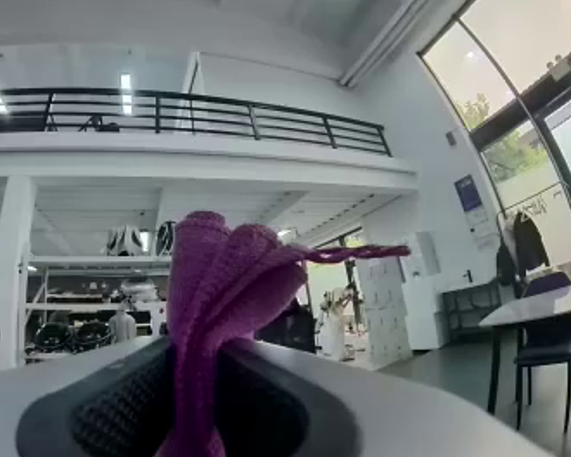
[INFO] pixel (248,40) vs pixel (275,329) nearer: pixel (275,329)
[INFO] depth at the purple cloth at (210,338): 0.1 metres
[INFO] depth gap pixel (267,89) vs pixel (51,139): 2.1 metres
[INFO] which farther pixel (51,64) or pixel (128,229): pixel (51,64)
[INFO] pixel (267,89) ↔ the purple cloth at (210,338) distance: 4.3 metres
